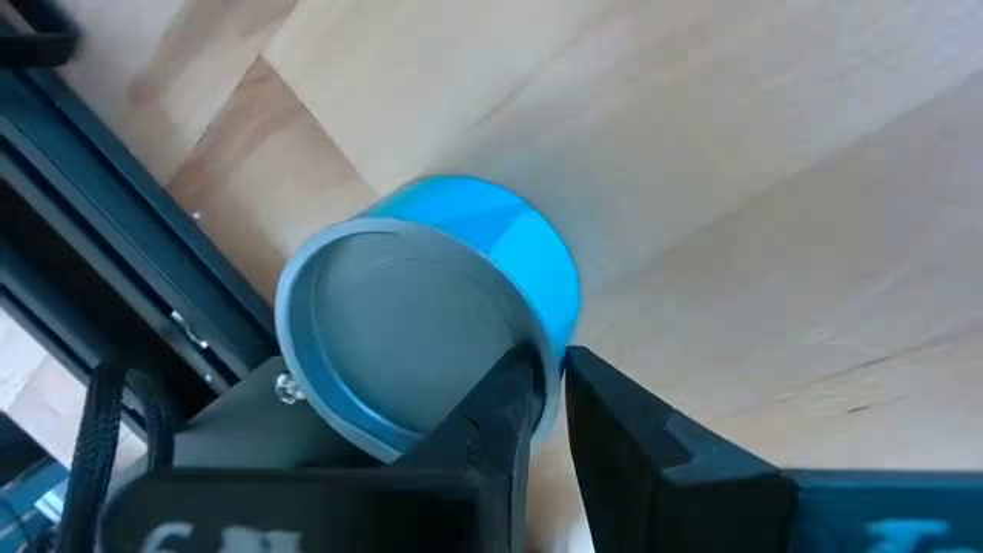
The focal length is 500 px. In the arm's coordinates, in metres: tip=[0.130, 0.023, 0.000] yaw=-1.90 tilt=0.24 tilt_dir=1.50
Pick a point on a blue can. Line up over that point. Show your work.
Blue can: at (447, 300)
Spot straight below the gripper: (557, 311)
Offset right in the picture ≈ -0.022 m
Offset up in the picture ≈ 0.012 m
Picture right, in the arm's axes = (cos(yaw), sin(yaw)) = (cos(-1.90), sin(-1.90)) = (-0.323, -0.946)
Picture up, in the arm's axes = (-sin(yaw), cos(yaw)) = (0.946, -0.323)
Move = offset right × picture right + offset up × picture up = -0.022 × (-0.323, -0.946) + 0.012 × (0.946, -0.323) = (0.018, 0.017) m
Goal = tip + move = (0.130, 0.023) + (0.018, 0.017) = (0.148, 0.040) m
Length of the move = √(0.018² + 0.017²) = 0.025 m
Lined up before the move (within 0.02 m)? 0.025 ≥ 0.02, so no
